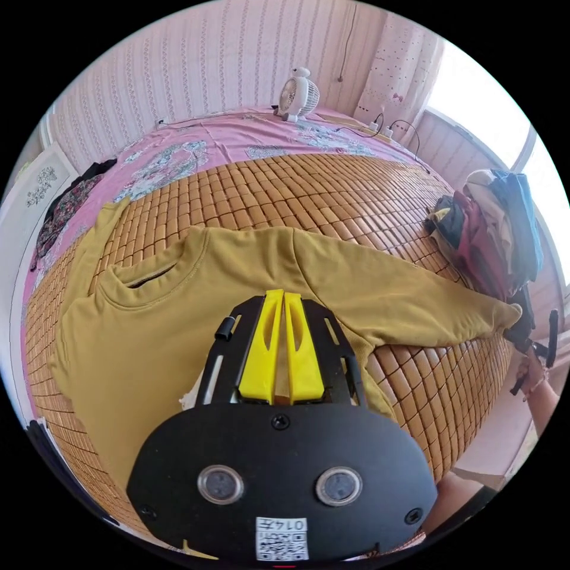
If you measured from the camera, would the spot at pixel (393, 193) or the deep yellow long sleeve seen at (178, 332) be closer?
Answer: deep yellow long sleeve seen at (178, 332)
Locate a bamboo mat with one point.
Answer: (333, 196)
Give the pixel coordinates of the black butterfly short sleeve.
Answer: not in frame
